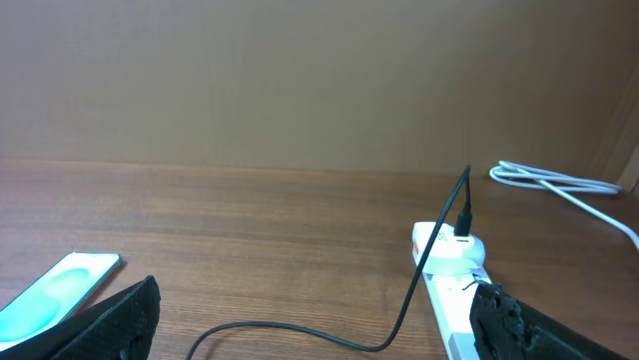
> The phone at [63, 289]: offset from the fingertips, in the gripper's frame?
left: 263 mm / down: 171 mm / forward: 181 mm
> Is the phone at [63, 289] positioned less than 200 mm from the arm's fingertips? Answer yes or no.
no
